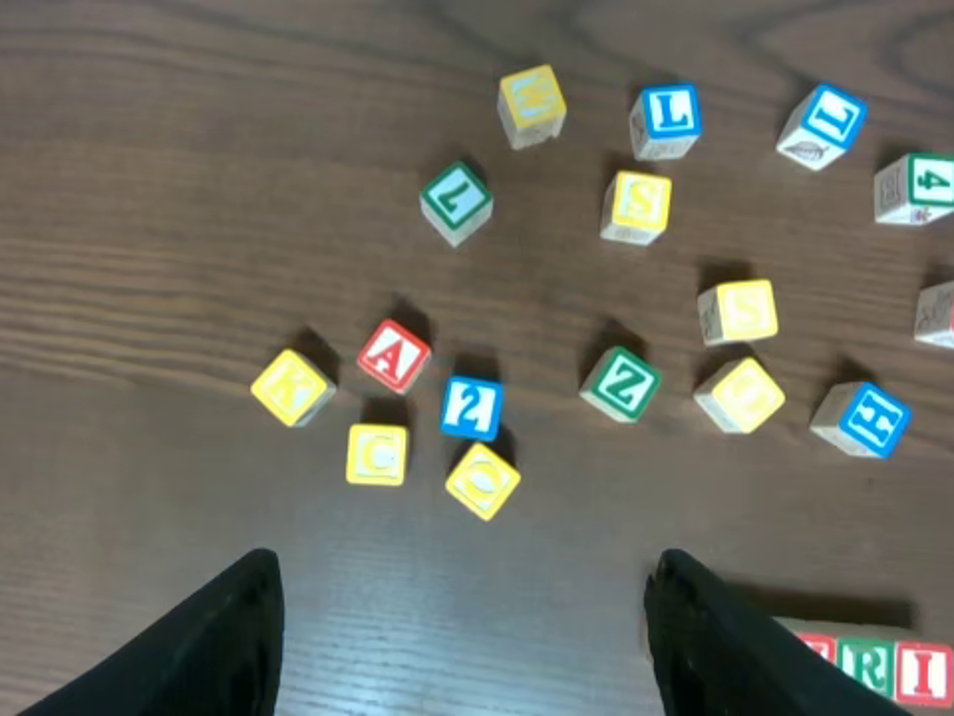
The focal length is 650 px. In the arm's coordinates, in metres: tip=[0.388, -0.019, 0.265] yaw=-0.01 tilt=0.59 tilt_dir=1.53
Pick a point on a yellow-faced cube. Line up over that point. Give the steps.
Yellow-faced cube: at (483, 478)
Where the gripper would land: (447, 487)
Gap right in the picture ~ 0.019 m
Gap up in the picture ~ 0.005 m
Picture right, in the arm's axes = (cos(yaw), sin(yaw)) = (cos(-0.01), sin(-0.01)) = (1.000, -0.010)
Picture up, in the arm's axes = (-sin(yaw), cos(yaw)) = (0.010, 1.000)
Move = gap right * picture right + gap up * picture up = 0.019 * (1.000, -0.010) + 0.005 * (0.010, 1.000) = (0.019, 0.005) m
Goal = tip + move = (0.388, -0.019) + (0.019, 0.005) = (0.407, -0.014) m
Length of the move = sqrt(0.019**2 + 0.005**2) = 0.01965 m
Lined up before moving (within 0.02 m)? 0.01965 < 0.02, so yes
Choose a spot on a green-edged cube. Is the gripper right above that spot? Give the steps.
Green-edged cube: at (621, 386)
Where the gripper would land: (447, 487)
Gap right in the picture ~ 0.091 m
Gap up in the picture ~ 0.053 m
Picture right, in the arm's axes = (cos(yaw), sin(yaw)) = (cos(-0.01), sin(-0.01)) = (1.000, -0.010)
Picture up, in the arm's axes = (-sin(yaw), cos(yaw)) = (0.010, 1.000)
Move = gap right * picture right + gap up * picture up = 0.091 * (1.000, -0.010) + 0.053 * (0.010, 1.000) = (0.092, 0.052) m
Goal = tip + move = (0.388, -0.019) + (0.092, 0.052) = (0.480, 0.033) m
Length of the move = sqrt(0.092**2 + 0.052**2) = 0.106 m
Lined up (within 0.02 m)? 0.106 >= 0.02, so no
